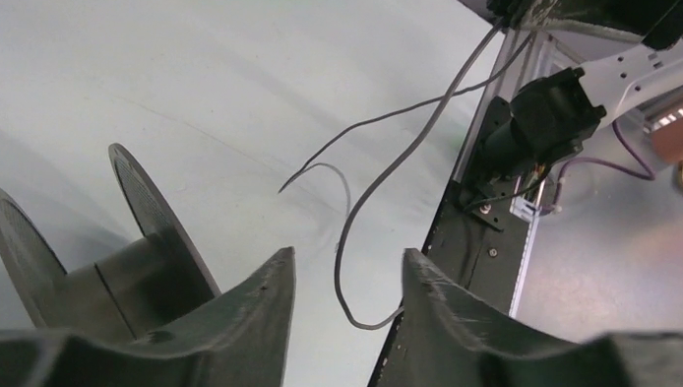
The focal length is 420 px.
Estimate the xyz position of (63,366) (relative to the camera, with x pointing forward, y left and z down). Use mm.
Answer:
(35, 23, 14)

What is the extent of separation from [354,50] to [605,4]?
1.406ft

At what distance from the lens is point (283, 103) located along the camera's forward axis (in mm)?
482

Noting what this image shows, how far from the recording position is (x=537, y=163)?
1.518ft

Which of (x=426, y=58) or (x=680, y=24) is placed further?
(x=426, y=58)

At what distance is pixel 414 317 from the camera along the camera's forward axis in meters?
0.11

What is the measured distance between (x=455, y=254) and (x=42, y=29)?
48.4cm

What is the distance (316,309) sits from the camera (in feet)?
1.33

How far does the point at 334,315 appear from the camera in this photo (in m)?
0.41

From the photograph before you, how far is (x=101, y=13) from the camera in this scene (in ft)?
1.47

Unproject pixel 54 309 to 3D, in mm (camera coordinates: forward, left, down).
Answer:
(206, 139, 56)

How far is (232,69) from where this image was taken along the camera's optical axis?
0.48 m

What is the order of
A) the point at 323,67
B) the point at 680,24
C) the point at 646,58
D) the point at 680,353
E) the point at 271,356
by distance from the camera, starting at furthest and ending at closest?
the point at 323,67
the point at 646,58
the point at 680,24
the point at 271,356
the point at 680,353

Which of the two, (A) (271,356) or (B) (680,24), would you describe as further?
(B) (680,24)

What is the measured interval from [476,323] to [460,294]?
18mm

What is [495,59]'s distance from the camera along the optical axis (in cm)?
64.2

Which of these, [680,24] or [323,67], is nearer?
[680,24]

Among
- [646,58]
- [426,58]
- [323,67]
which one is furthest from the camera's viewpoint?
[426,58]

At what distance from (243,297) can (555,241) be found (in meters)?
0.54

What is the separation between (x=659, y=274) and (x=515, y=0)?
65.1 centimetres

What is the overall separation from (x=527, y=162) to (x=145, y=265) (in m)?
0.42

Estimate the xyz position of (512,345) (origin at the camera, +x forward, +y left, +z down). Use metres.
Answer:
(0.065, -0.027, 0.024)

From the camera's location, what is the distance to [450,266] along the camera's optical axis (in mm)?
470
